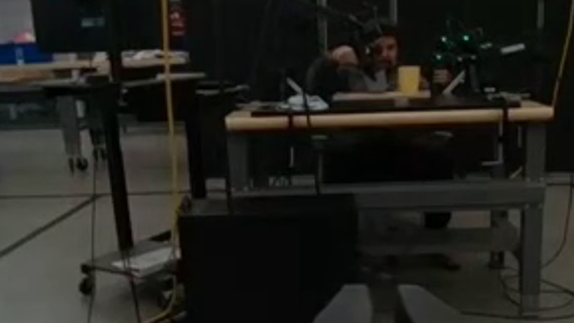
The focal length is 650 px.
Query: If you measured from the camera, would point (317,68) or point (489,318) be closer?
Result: Point (489,318).
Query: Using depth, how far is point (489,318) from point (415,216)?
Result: 77 centimetres.
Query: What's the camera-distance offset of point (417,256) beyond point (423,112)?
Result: 81 centimetres.
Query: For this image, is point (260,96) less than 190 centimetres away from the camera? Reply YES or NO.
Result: NO.
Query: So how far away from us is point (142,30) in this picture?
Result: 268 centimetres.
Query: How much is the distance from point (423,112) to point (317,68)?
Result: 67 centimetres.
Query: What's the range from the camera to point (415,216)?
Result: 313 centimetres.
